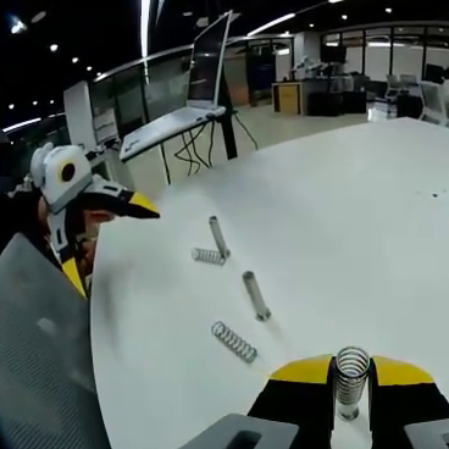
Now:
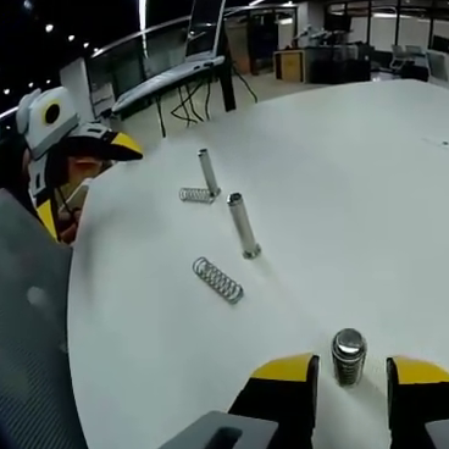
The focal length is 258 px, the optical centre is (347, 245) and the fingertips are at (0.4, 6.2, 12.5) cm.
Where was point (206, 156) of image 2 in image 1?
[216, 223]
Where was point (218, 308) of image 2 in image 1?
[236, 366]
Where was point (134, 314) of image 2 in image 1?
[159, 366]
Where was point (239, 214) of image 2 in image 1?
[252, 285]
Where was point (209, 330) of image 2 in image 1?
[230, 383]
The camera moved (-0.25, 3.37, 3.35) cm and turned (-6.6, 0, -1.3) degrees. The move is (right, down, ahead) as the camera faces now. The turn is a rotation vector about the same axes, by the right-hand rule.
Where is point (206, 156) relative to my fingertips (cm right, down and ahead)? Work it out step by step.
Match in image 1: (216, 223)
Lens distortion: too large to triangulate
Depth by eye ~ 24.2 cm
Right of the camera ~ -15.4 cm
Down from the camera ~ -9.7 cm
Offset = (right, down, depth) - fingertips = (-15.4, -9.7, 24.2) - (0.4, 6.2, 12.5) = (-15.8, -15.9, 11.7) cm
Between the fingers? no
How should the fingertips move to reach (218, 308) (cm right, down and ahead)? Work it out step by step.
Match in image 1: (236, 366)
Lens distortion: too large to triangulate
Depth by eye ~ 17.4 cm
Right of the camera ~ -9.7 cm
Down from the camera ~ 4.7 cm
Offset = (right, down, depth) - fingertips = (-9.7, 4.7, 17.4) - (0.4, 6.2, 12.5) = (-10.1, -1.5, 4.9) cm
Between the fingers? no
